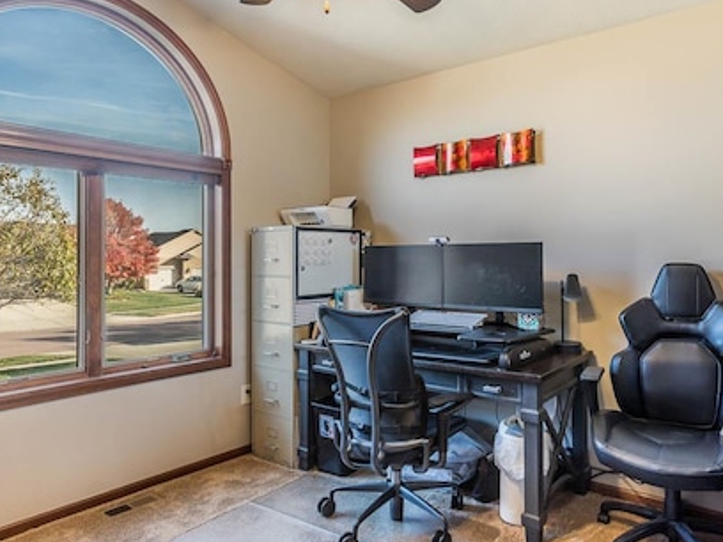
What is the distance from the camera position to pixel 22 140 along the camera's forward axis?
264 centimetres

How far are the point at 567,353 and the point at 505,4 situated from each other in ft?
5.92

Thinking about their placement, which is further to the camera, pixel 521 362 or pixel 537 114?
pixel 537 114

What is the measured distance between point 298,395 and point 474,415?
3.50 ft

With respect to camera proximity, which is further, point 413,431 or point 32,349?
point 32,349

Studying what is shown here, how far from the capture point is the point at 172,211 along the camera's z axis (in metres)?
3.31

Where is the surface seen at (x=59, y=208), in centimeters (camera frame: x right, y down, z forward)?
(-153, -33, 288)

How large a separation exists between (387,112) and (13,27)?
208cm

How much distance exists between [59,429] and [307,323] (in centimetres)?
135

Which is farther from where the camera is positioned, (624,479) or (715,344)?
(624,479)

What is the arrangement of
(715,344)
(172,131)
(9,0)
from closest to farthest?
(715,344) < (9,0) < (172,131)

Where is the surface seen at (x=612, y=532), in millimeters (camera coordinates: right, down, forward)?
(1154, 1195, 2380)

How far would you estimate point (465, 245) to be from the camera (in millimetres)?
2907

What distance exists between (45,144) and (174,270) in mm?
960

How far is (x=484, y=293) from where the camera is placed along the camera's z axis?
284 centimetres

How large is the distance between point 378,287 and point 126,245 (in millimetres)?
1453

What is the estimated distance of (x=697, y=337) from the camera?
2.30 m

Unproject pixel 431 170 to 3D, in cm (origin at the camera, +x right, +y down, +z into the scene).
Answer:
(46, -64, 335)

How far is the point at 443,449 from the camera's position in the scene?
8.02 feet

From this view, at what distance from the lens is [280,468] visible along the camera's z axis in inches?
131

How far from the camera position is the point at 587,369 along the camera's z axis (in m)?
2.69

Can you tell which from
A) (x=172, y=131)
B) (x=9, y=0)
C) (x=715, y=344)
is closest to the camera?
(x=715, y=344)

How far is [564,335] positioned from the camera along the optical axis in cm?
284
